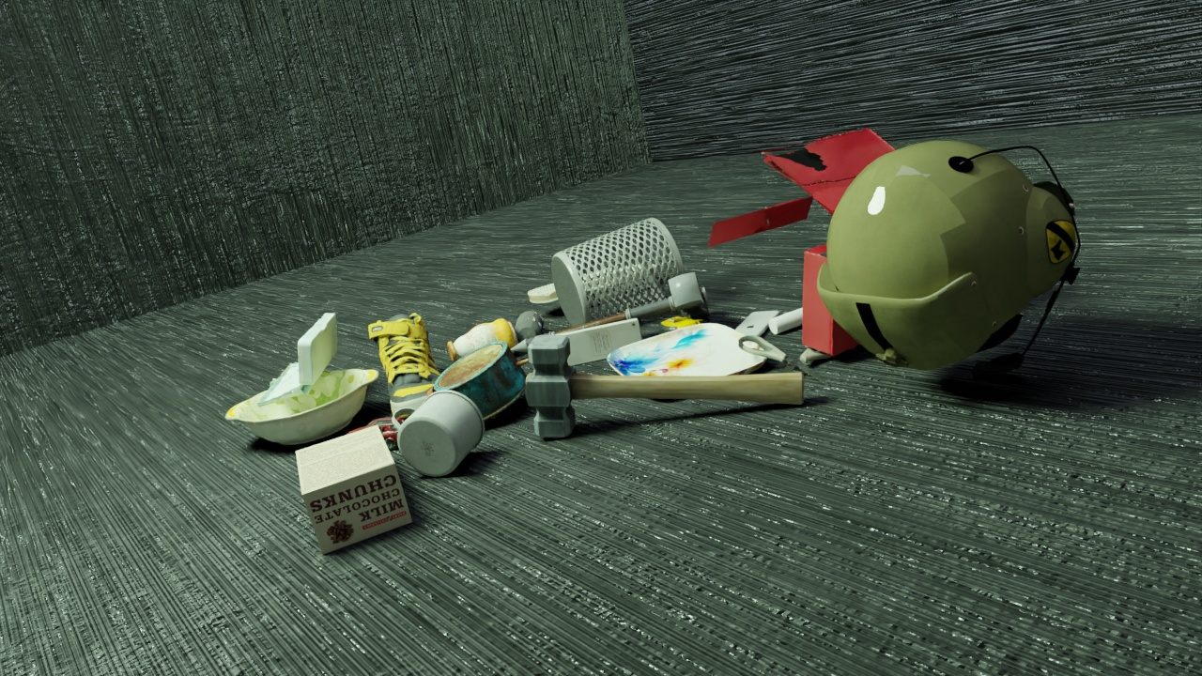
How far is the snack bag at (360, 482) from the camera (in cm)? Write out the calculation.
Edge pixels: (333, 438), (367, 539)
True size parallel to the image plane ~ 11.9 cm
Size in pixels = sqrt((367 - 333)**2 + (539 - 438)**2) = 107 px
Focal length ~ 860 px
Distance from the camera = focal length * true size / size in pixels = 860 * 11.9 / 107 = 95.6 cm
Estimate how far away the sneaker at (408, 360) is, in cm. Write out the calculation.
Edge pixels: (379, 320), (407, 416)
True size parallel to the image plane ~ 15.0 cm
Size in pixels = sqrt((407 - 379)**2 + (416 - 320)**2) = 100 px
Distance from the camera = focal length * true size / size in pixels = 860 * 15.0 / 100 = 129.0 cm
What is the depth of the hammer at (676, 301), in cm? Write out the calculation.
Edge pixels: (559, 331), (704, 303)
True size parallel to the image plane ~ 23.1 cm
Size in pixels = sqrt((704 - 559)**2 + (331 - 303)**2) = 148 px
Distance from the camera = focal length * true size / size in pixels = 860 * 23.1 / 148 = 134.2 cm
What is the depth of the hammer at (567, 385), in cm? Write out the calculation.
Edge pixels: (535, 415), (803, 376)
True size parallel to the image plane ~ 31.8 cm
Size in pixels = sqrt((803 - 535)**2 + (415 - 376)**2) = 271 px
Distance from the camera = focal length * true size / size in pixels = 860 * 31.8 / 271 = 100.9 cm
